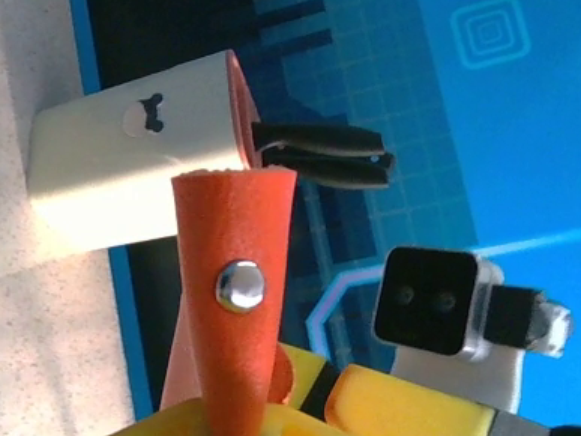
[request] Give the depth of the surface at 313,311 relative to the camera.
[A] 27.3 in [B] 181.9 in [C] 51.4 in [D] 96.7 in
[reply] A
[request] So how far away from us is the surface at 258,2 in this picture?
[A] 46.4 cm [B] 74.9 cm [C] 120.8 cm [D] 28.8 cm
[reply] B
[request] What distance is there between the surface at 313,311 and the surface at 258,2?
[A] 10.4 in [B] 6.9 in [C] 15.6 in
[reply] C
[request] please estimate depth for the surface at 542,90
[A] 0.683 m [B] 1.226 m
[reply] A
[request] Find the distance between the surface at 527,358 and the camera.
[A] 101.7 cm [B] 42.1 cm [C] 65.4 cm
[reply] C
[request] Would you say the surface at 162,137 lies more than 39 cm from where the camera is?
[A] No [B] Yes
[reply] B
